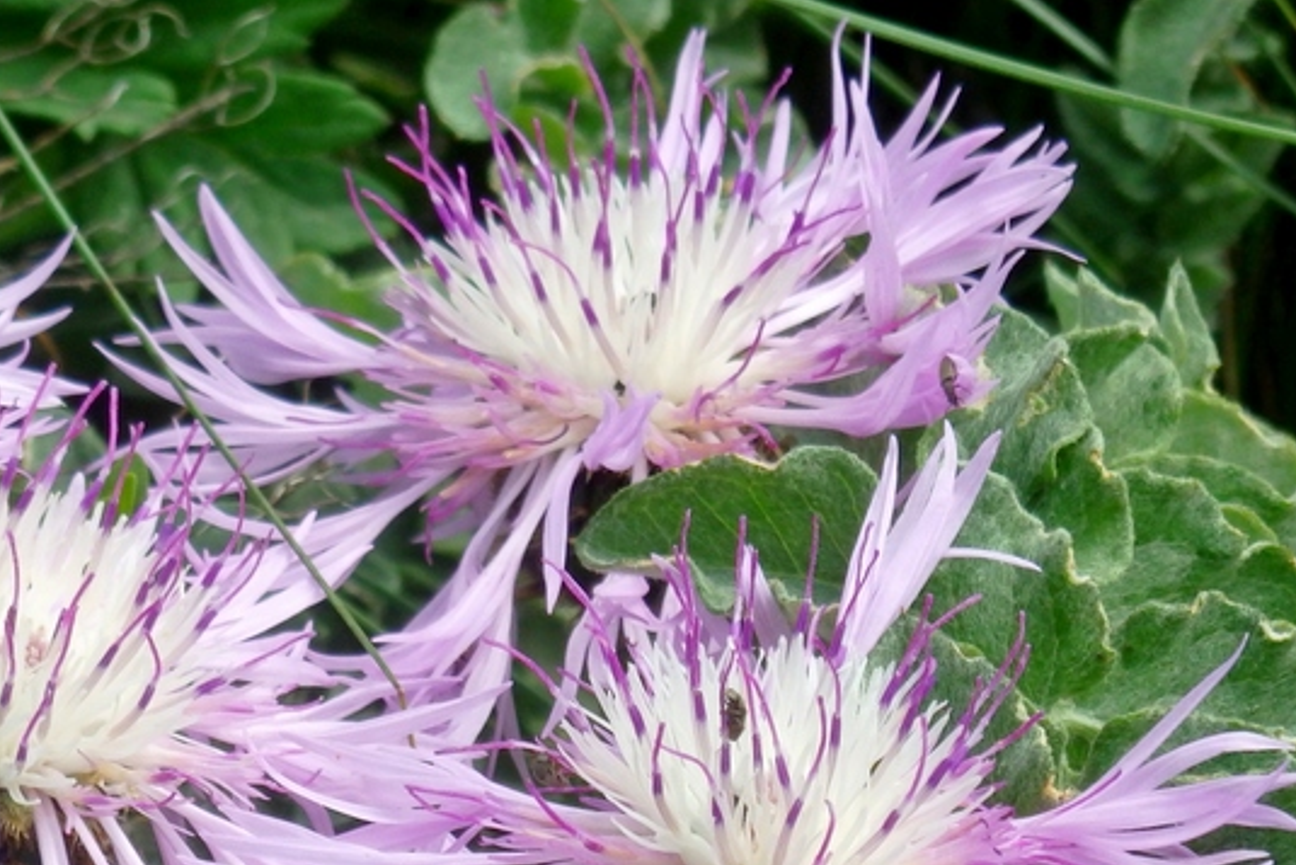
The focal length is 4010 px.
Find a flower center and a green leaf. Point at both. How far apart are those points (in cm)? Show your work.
Flower center: pixel (786, 776), depth: about 21.8 cm
Green leaf: pixel (735, 510), depth: about 23.9 cm
Gap across the image: about 1.6 cm
Depth gap = 23.9 - 21.8 = 2.1 cm
Straight-line distance = sqrt(gap across the image^2 + depth gap^2) = sqrt(1.6^2 + 2.1^2) = 2.6 cm
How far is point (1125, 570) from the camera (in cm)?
24.3
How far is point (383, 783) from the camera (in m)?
0.23
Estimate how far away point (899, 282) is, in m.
0.25
